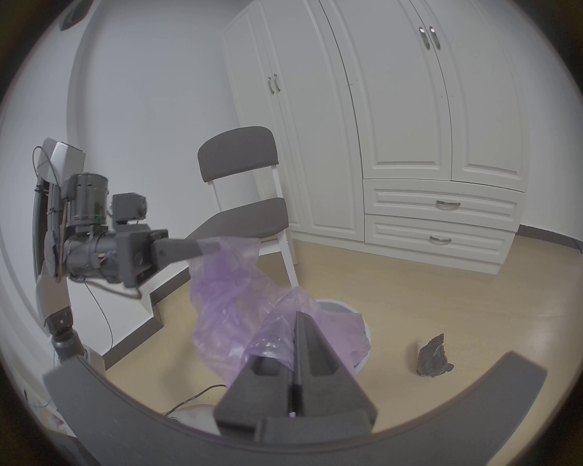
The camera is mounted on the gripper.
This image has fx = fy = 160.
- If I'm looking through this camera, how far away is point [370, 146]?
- Roughly 0.603 meters from the viewpoint.
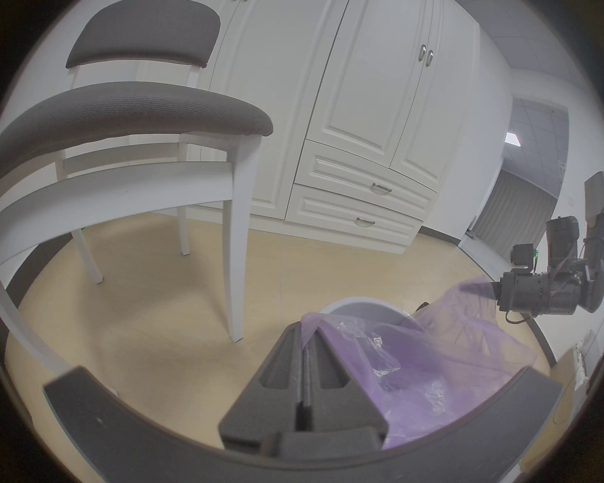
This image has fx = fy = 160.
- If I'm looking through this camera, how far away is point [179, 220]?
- Roughly 0.441 meters from the viewpoint.
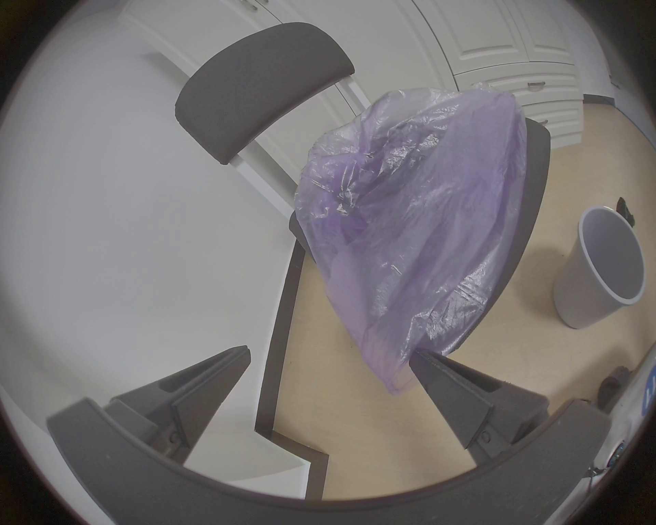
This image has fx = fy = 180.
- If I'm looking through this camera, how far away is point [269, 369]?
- Roughly 0.647 meters from the viewpoint.
